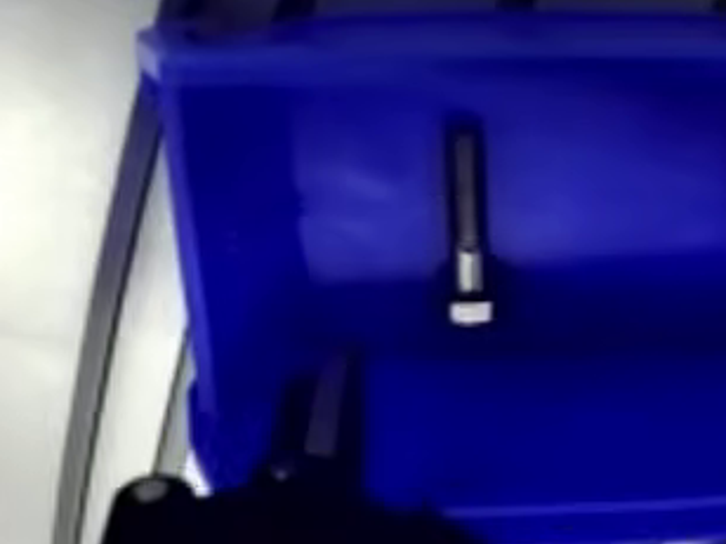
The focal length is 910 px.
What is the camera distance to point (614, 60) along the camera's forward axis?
0.145 meters

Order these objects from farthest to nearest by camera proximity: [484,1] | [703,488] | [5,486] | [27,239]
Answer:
[5,486]
[27,239]
[484,1]
[703,488]

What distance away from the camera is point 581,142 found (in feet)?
0.719

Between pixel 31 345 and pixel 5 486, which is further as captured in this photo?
pixel 5 486

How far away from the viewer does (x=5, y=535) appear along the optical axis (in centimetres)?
27.2

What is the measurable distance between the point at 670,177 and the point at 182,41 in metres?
0.127

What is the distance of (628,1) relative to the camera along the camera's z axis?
207 millimetres

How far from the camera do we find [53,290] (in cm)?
23.6

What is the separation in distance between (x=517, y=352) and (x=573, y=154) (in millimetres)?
55

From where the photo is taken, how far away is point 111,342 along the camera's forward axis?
254mm

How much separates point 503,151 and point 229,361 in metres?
0.084

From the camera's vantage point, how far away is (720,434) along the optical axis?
19.9 centimetres

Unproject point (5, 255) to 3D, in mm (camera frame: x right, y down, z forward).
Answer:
(-97, -4, 232)

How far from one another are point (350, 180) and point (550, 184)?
5.0 cm

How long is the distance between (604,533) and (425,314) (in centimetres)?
8.2

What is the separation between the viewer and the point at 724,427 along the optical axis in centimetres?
20.1

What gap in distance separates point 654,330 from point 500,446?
0.204 feet

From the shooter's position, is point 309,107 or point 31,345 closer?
point 309,107

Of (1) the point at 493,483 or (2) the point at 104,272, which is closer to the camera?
(1) the point at 493,483

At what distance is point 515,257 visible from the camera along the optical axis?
0.762 ft

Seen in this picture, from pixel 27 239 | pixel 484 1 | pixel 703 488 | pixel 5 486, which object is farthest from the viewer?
pixel 5 486

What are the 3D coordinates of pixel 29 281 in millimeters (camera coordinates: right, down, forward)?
(-91, 3, 235)

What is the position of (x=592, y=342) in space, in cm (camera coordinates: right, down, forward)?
(6.2, 1.9, 23.9)
